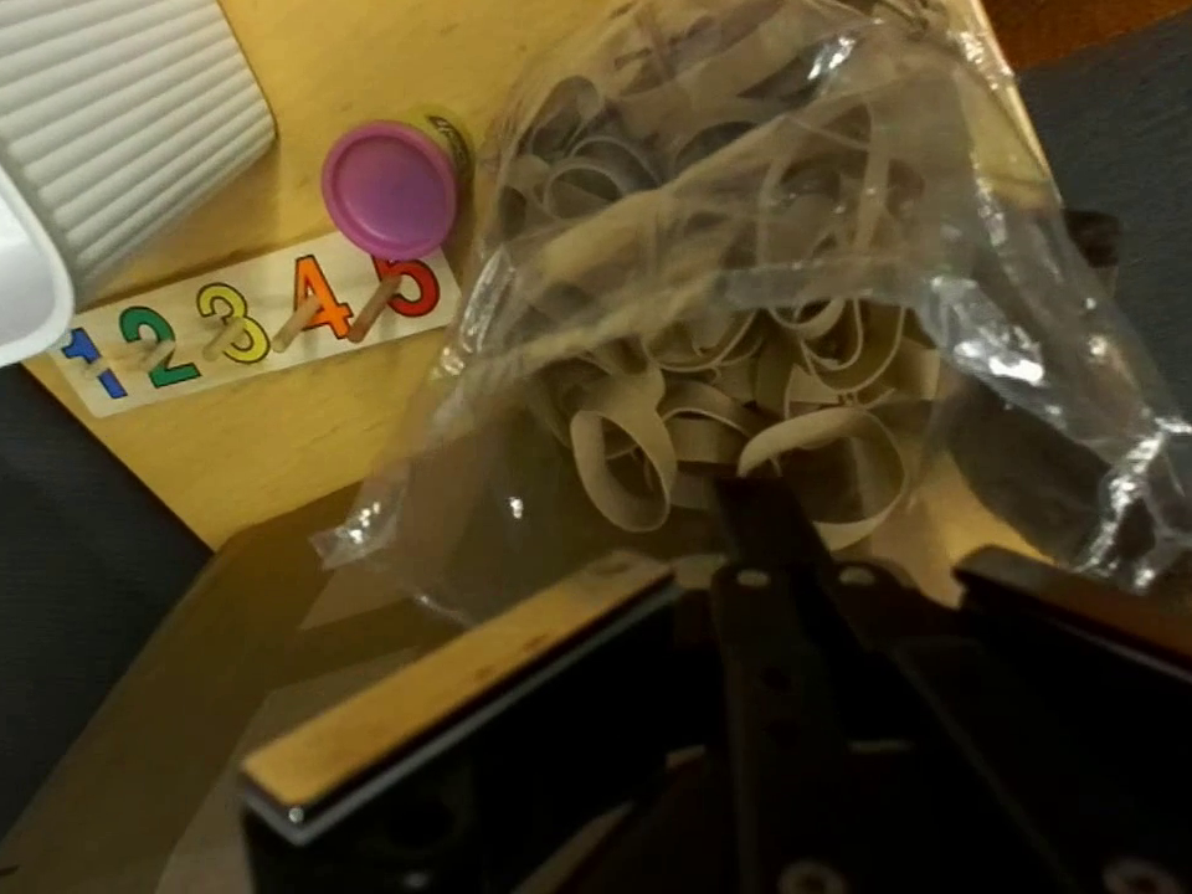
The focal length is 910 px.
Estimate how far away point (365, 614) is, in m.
0.35
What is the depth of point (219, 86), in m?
0.34
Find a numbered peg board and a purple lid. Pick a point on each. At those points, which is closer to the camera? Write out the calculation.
Numbered peg board: at (246, 296), depth ≈ 41.6 cm
Purple lid: at (389, 188), depth ≈ 33.4 cm
Comparison: 33.4 < 41.6
Closer: purple lid
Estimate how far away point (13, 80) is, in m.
0.24
